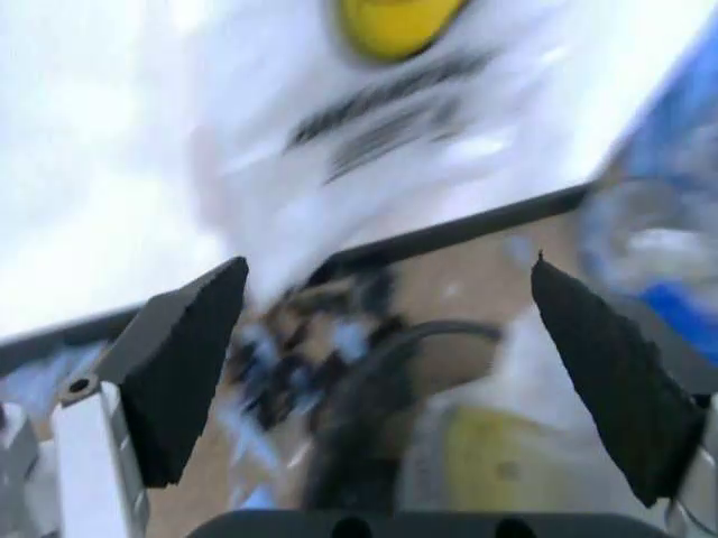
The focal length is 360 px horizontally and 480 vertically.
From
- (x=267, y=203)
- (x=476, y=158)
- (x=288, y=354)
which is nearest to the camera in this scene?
(x=267, y=203)

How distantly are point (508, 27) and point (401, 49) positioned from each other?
12.1cm

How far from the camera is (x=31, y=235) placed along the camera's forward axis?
339 mm

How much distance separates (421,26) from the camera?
27.1 cm

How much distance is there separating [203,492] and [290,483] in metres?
0.10

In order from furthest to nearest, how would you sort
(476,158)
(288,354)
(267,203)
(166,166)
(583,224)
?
1. (583,224)
2. (288,354)
3. (476,158)
4. (166,166)
5. (267,203)

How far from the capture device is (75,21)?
241 mm

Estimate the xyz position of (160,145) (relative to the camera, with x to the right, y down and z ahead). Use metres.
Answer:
(-0.174, -0.084, 0.323)

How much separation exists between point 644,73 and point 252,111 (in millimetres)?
554

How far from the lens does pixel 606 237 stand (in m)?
0.66

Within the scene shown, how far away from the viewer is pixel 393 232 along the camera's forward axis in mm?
547

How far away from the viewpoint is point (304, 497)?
0.44m

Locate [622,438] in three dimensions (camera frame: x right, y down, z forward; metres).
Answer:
(0.063, 0.030, 0.086)

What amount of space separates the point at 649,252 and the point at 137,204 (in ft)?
2.57

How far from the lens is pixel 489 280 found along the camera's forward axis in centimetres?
60.9

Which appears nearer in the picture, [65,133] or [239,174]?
[239,174]

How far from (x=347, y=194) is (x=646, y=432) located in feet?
0.87

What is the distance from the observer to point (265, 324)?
1.670 feet

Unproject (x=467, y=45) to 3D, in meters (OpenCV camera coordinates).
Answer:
(0.097, -0.148, 0.318)

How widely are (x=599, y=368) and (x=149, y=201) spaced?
38.4 centimetres

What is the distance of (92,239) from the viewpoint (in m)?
0.37

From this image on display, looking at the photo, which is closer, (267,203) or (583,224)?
(267,203)

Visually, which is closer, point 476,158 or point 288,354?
point 476,158
